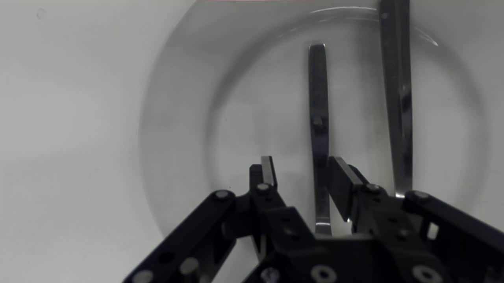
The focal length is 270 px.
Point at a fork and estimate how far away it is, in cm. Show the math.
Pixel: (397, 98)
Edge pixels: (386, 97), (411, 96)
Apparent size = sqrt((411 - 386)^2 + (97 - 96)^2) = 25 px
True size: about 1.4 cm
Distance = focal length * true size / apparent size = 270 * 1.4 / 25 = 15.1 cm
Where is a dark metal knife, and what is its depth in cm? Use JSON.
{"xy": [318, 90], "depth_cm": 17.1}
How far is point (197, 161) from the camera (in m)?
0.187
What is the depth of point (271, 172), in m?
0.142
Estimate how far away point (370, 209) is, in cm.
10.1
